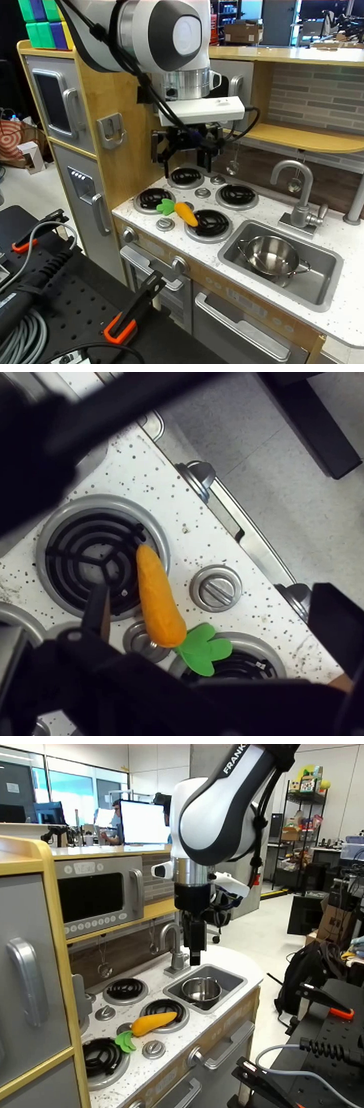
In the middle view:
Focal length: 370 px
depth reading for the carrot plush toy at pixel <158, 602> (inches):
14
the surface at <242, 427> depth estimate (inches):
37
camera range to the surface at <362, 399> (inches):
37
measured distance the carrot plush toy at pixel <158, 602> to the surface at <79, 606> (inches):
4
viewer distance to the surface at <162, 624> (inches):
14
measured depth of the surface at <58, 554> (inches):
14
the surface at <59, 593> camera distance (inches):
15
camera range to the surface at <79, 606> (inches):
15
